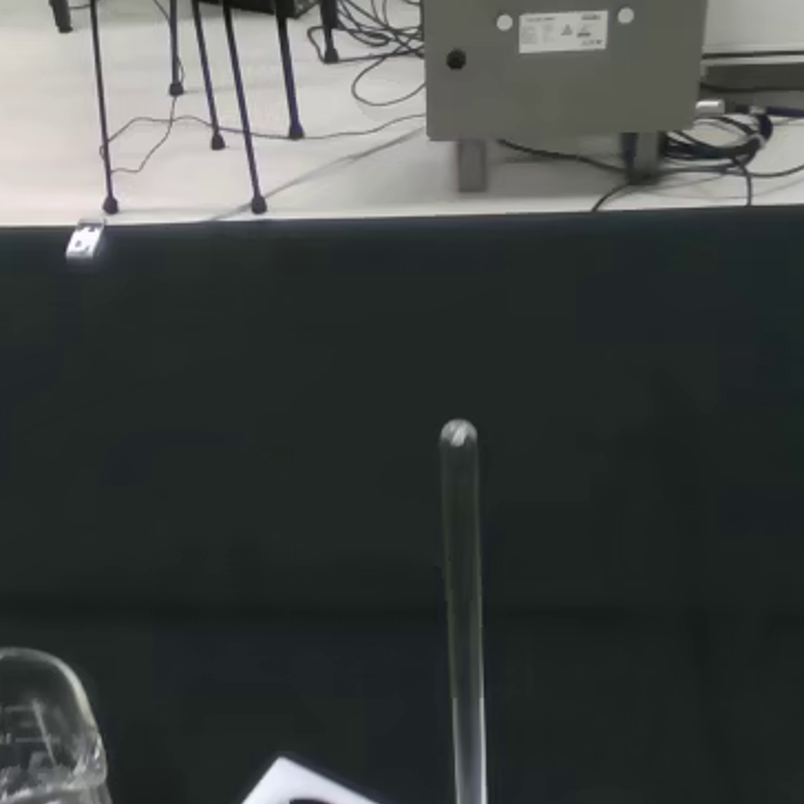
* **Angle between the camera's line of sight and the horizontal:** 37 degrees
